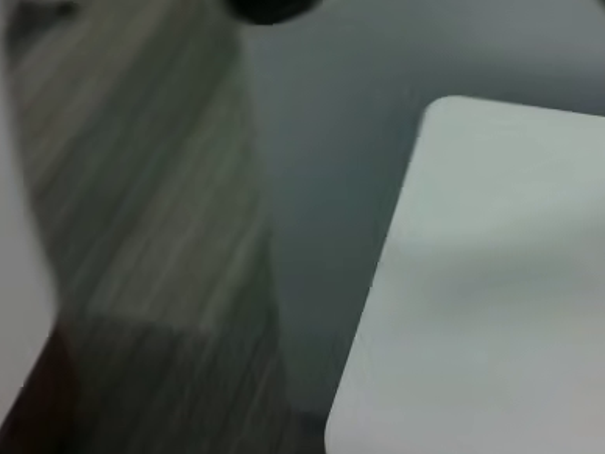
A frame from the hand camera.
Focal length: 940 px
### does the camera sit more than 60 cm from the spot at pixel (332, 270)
Yep.

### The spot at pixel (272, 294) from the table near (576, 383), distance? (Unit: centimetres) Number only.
101.8

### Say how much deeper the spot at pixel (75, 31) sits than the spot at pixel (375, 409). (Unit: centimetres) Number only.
156.0

